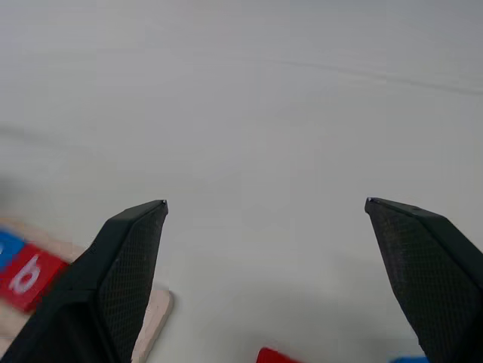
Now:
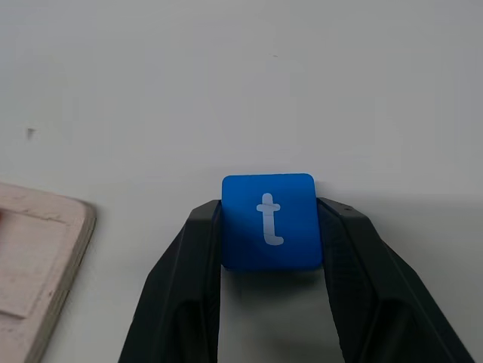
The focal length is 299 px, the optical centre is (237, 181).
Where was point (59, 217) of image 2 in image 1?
[158, 298]
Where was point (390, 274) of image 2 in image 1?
on the gripper
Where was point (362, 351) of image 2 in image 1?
on the gripper
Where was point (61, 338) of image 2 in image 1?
out of view
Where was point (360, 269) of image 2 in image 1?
on the gripper
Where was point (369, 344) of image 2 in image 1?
on the gripper
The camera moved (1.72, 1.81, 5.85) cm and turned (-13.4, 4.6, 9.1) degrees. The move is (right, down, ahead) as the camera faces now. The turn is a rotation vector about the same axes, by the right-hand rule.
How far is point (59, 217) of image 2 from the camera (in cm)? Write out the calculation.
Same point in image 1: (158, 298)
Lens distortion: small
With the camera's turn undone = (158, 298) rotated by (13.4, -4.6, -9.1) degrees = (151, 237)
Shift in x = 151 - 59 = 92 px
Pixels from centre = 151 - 237 = -86 px
Depth = (focal length * move right - pixels from centre * move ahead) / shift = (299 * 1.72 - (-86) * 5.85) / 92 = (514.28 - (-503.1)) / 92 = 1017.38 / 92 = 11.1 cm
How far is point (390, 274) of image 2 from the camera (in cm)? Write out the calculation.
Same point in image 1: it moves with the camera, so can't triangulate
Depth by eye ≈ 6.2 cm
